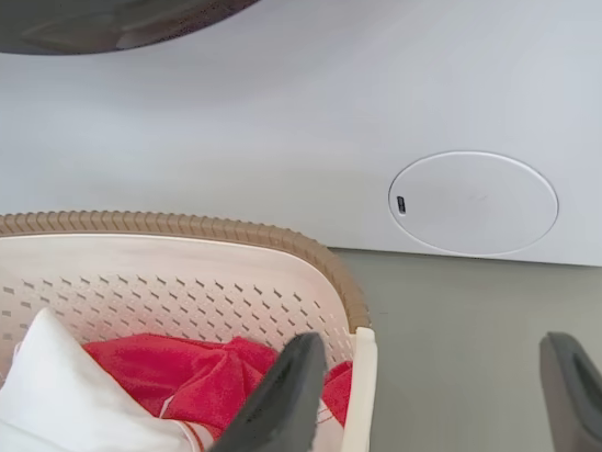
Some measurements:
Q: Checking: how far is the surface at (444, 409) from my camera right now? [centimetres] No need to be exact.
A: 38 centimetres.
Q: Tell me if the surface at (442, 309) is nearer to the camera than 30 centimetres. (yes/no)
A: No.
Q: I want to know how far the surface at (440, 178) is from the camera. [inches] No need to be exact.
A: 14 inches.
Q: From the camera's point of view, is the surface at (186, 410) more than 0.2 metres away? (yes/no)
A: Yes.
